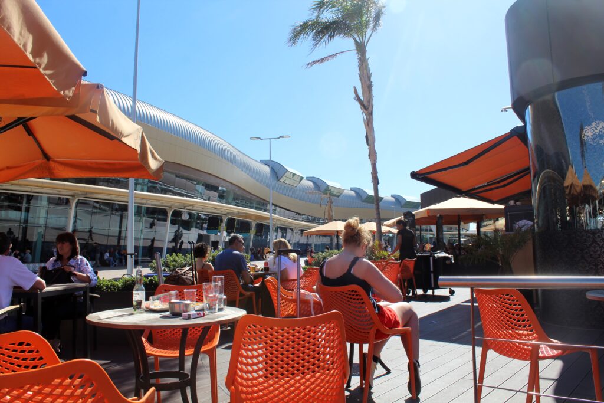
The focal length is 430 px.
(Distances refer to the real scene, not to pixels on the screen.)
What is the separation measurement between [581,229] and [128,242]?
40.1ft

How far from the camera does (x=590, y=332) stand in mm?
5445

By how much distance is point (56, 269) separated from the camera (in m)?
5.08

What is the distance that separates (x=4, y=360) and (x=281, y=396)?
4.13 feet

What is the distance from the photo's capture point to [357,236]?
3812mm

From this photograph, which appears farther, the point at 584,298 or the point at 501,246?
the point at 501,246

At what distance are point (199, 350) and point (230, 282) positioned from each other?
10.7 ft

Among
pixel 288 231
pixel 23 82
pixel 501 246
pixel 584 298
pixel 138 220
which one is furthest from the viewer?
pixel 288 231

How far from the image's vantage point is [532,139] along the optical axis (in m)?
6.38

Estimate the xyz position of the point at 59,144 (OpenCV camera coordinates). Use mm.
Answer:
(-2784, -650, 4953)

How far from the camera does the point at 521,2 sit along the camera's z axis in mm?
6332

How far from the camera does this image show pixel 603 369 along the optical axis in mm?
3967

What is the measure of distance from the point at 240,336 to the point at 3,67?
2165 millimetres

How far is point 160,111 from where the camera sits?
32.4 m

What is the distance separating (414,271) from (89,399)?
32.8ft

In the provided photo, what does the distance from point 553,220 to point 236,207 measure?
100 ft

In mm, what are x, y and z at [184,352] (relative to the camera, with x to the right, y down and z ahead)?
(-889, 1146, 3277)

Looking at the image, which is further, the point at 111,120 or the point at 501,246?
the point at 501,246

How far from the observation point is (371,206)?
7894 cm

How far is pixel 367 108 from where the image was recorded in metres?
15.1

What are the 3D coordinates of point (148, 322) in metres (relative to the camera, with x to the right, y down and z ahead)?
(-0.94, 0.74, 2.64)

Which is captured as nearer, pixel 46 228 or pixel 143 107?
pixel 46 228

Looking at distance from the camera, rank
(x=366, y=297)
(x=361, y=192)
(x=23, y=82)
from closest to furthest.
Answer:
(x=23, y=82)
(x=366, y=297)
(x=361, y=192)
